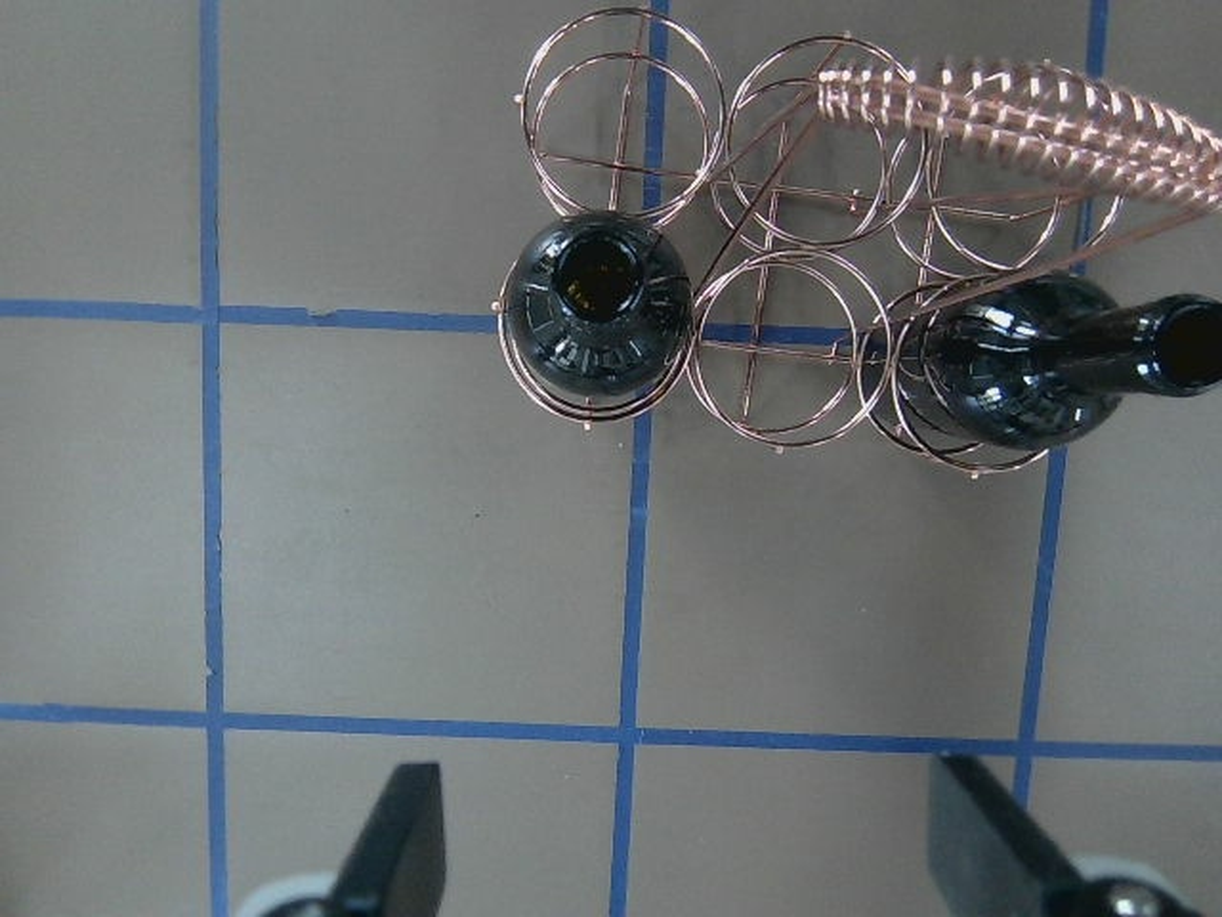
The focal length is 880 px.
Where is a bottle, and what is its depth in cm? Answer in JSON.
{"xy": [596, 306], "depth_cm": 24.3}
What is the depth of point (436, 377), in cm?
49.7
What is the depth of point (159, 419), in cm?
50.0
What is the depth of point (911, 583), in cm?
51.3
